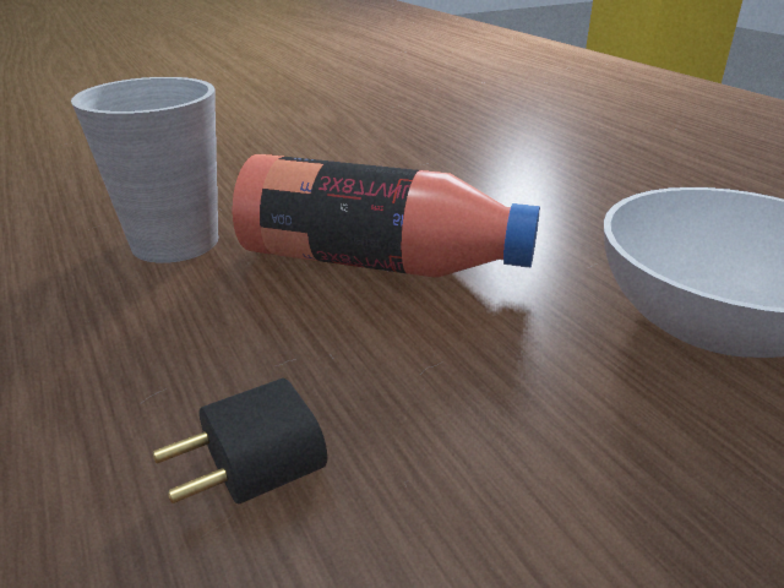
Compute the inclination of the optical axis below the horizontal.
Roughly 32 degrees.
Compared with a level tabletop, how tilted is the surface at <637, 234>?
Roughly 62 degrees.
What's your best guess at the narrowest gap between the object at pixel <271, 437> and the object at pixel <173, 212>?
Roughly 137 millimeters.
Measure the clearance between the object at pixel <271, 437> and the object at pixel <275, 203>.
Roughly 96 millimeters.
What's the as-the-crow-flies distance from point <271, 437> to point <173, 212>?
Roughly 168 millimeters.
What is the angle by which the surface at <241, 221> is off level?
Roughly 86 degrees.
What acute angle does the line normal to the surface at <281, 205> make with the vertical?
Roughly 63 degrees.
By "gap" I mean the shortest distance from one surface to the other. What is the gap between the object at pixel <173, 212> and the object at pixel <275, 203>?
Roughly 19 millimeters.
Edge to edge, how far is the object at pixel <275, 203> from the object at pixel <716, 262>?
Roughly 29 millimeters.
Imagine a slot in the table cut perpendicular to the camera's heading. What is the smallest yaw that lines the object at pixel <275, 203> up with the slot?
Roughly 16 degrees.
